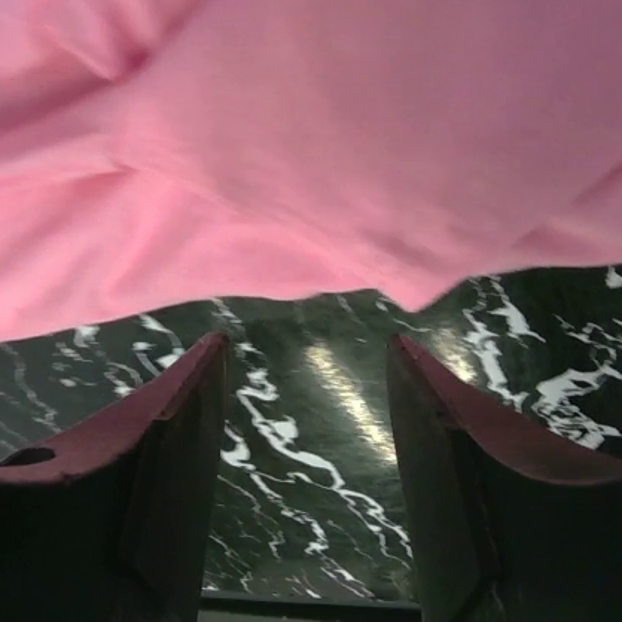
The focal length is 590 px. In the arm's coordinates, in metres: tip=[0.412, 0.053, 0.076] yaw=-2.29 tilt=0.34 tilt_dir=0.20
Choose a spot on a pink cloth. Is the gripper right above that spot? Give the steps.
Pink cloth: pixel (106, 112)
Spot straight below the gripper: (347, 244)
Offset right in the picture ≈ -0.079 m
Offset up in the picture ≈ 0.034 m
Picture right, in the arm's axes = (cos(yaw), sin(yaw)) = (cos(-2.29), sin(-2.29)) = (-0.659, -0.752)
Picture up, in the arm's axes = (-sin(yaw), cos(yaw)) = (0.752, -0.659)
Move = offset right × picture right + offset up × picture up = -0.079 × (-0.659, -0.752) + 0.034 × (0.752, -0.659) = (0.078, 0.037) m
New position = tip + move = (0.412, 0.053) + (0.078, 0.037) = (0.490, 0.090) m
Distance to move = √(0.078² + 0.037²) = 0.086 m
Lined up (within 0.02 m)? 0.086 ≥ 0.02, so no
